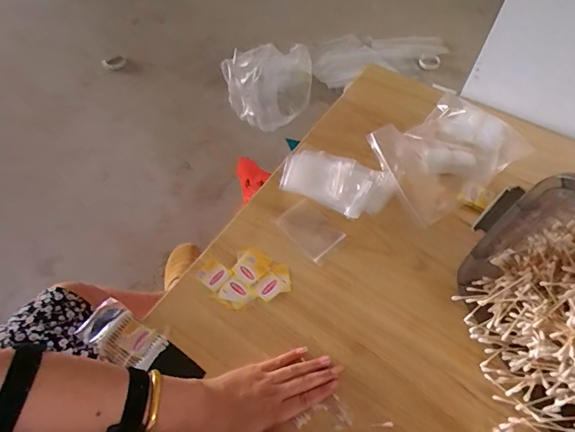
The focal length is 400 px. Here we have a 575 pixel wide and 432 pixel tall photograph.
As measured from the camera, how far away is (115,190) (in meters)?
1.330

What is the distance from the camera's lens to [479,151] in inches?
26.27

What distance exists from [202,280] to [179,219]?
0.800 meters

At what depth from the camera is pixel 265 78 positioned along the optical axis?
1.345 m

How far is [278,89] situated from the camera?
1.401m

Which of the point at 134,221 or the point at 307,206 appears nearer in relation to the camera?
the point at 307,206

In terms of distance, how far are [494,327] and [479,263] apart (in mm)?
84

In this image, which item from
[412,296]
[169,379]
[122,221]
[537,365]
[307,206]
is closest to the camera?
[169,379]

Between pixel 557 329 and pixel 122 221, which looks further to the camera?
pixel 122 221

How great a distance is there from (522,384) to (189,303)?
43.8 cm

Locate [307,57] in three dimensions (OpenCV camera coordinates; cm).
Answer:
(7.4, -58.2, 145.4)

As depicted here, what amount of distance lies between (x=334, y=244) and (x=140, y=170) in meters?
0.945

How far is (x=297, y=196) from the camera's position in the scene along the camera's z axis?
0.646 metres

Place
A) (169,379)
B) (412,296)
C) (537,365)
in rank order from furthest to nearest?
1. (412,296)
2. (537,365)
3. (169,379)

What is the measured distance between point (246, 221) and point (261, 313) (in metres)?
0.155

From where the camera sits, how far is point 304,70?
4.659 ft

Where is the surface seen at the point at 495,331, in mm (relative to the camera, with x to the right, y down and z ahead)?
(270, 150, 516)

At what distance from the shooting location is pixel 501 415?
0.475 meters

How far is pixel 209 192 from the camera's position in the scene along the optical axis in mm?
1349

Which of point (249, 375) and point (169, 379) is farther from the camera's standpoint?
point (249, 375)

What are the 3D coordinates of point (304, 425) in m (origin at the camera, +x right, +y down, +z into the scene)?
(0.020, 0.251, 0.474)

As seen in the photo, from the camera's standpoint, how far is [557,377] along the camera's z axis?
0.464m

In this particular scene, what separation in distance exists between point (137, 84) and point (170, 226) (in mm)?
541
